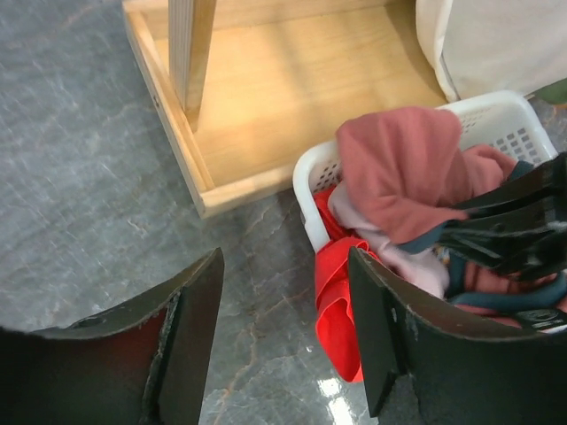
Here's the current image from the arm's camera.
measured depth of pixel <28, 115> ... 0.349 metres
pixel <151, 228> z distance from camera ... 0.359 metres
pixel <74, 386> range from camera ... 0.053 metres
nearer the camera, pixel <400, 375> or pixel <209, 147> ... pixel <400, 375>
